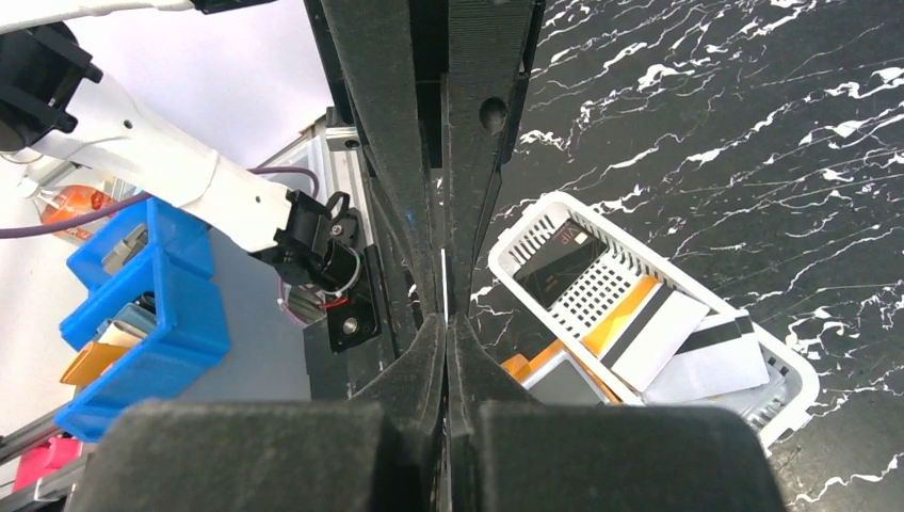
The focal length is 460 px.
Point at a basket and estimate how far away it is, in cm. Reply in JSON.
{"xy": [773, 404], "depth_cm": 33.6}
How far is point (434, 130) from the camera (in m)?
0.144
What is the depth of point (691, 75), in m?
0.492
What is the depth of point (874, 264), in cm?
35.1
